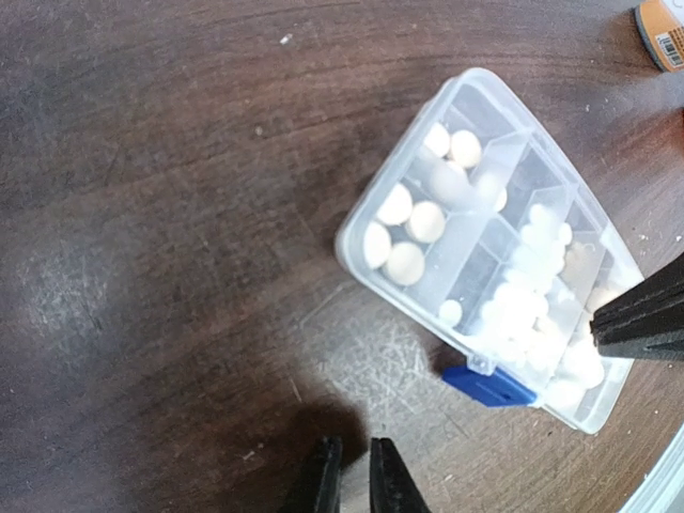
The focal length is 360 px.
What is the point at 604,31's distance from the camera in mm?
134

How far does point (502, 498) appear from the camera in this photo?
0.122 meters

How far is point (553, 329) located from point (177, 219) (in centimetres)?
11.8

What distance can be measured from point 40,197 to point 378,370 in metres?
0.103

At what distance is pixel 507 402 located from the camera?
0.322 ft

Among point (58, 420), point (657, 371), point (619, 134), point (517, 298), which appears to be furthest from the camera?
point (657, 371)

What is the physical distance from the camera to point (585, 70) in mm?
126

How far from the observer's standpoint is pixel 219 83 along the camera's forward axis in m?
0.080

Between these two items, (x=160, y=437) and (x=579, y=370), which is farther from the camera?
(x=579, y=370)

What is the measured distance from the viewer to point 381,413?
100mm

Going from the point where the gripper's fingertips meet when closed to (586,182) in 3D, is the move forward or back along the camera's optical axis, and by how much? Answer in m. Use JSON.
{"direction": "forward", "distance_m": 0.033}

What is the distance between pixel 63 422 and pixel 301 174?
94 mm

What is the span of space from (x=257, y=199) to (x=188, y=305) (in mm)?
31

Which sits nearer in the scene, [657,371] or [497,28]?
[497,28]

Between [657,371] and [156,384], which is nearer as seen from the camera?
[156,384]

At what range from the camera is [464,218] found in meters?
0.098

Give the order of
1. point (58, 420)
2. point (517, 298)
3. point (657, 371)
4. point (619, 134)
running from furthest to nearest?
point (657, 371) → point (619, 134) → point (517, 298) → point (58, 420)

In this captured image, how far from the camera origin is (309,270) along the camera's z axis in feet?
0.297

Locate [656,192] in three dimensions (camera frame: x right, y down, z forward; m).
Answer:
(0.175, -0.042, 0.152)

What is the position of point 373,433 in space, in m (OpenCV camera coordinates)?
(0.007, 0.049, 0.099)

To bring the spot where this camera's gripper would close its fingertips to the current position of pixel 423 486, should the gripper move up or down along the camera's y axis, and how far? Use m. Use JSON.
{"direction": "down", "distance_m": 0.023}

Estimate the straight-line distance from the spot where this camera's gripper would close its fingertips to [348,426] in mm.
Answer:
8

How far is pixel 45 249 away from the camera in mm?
67

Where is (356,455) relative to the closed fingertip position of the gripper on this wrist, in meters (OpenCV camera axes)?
(0.000, 0.004, 0.005)

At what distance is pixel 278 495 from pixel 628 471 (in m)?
0.236

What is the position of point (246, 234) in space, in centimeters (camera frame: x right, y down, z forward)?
(-2.6, -0.8, 8.5)

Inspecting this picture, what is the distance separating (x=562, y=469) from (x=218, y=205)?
0.604 ft
